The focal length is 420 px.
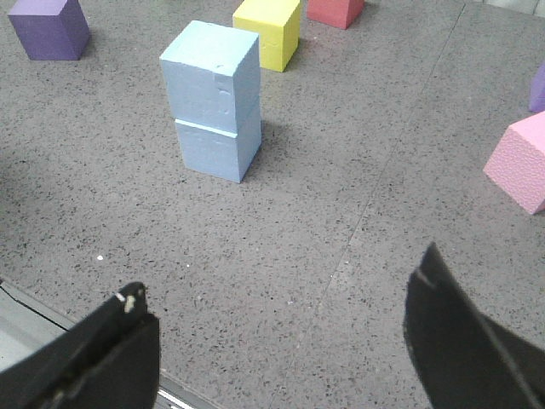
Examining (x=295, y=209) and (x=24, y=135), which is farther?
(x=24, y=135)

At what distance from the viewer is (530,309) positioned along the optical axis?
0.321 m

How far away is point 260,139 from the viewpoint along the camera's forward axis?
42.3cm

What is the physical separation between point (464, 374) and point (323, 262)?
0.263m

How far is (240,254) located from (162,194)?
0.099 meters

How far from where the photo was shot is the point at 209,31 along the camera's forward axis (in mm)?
345

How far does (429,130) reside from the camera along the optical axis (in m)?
0.444

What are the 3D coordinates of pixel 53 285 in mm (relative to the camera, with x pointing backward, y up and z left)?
(-333, -72, 171)

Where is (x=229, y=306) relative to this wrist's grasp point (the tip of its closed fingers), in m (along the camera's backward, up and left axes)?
(-0.206, -0.054, 0.034)

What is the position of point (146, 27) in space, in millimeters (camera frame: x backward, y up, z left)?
(-569, 225, 165)

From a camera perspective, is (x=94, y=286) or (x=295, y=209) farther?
(x=295, y=209)

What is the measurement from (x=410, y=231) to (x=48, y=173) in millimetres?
340

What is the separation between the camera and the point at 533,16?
1.929ft

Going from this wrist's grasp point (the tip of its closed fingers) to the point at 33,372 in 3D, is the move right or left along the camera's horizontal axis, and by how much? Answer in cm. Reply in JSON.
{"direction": "left", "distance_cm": 4.4}

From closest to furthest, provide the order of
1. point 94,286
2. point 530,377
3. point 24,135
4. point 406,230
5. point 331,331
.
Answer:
1. point 530,377
2. point 331,331
3. point 94,286
4. point 406,230
5. point 24,135

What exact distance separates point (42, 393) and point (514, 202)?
411 millimetres

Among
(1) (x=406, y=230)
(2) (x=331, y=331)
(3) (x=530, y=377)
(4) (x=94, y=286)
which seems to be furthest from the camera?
(1) (x=406, y=230)

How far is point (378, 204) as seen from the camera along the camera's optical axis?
383 mm

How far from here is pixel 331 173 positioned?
0.406 metres

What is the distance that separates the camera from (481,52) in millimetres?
533

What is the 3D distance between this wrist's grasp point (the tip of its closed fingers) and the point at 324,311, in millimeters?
215

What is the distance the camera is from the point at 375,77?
0.501 m

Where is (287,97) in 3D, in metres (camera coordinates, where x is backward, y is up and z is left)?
(-0.478, 0.111, -0.020)

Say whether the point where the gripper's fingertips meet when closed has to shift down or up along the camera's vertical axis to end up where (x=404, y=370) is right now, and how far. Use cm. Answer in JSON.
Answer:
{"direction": "down", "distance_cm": 9.0}

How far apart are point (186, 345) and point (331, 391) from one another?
107mm

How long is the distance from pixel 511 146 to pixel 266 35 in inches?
10.89
